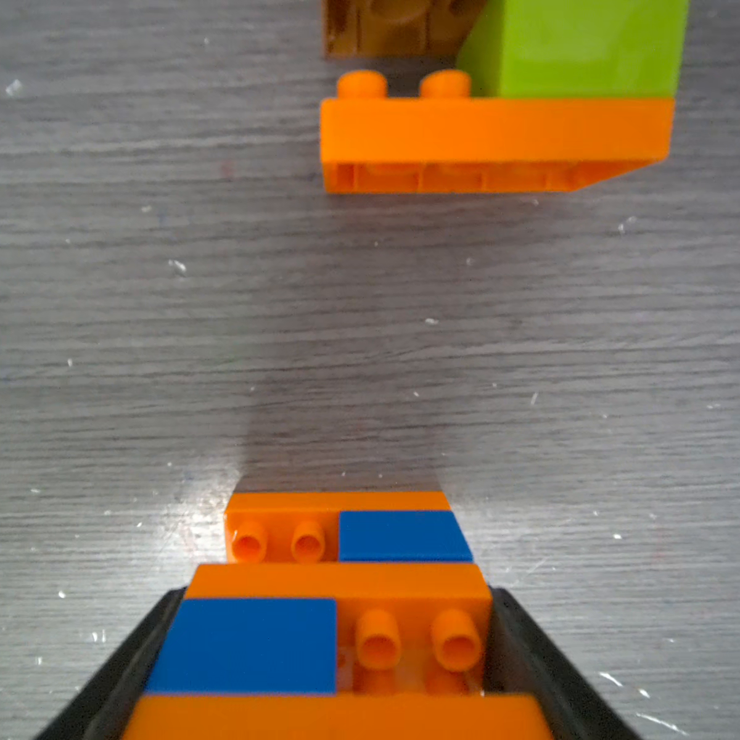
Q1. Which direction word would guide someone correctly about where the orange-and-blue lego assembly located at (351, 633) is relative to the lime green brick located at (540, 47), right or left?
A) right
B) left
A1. B

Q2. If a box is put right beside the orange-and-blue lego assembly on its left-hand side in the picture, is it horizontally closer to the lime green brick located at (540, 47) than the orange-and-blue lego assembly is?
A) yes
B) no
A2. B

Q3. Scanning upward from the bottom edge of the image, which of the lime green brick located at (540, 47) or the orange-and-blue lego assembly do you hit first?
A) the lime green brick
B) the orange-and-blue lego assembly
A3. B

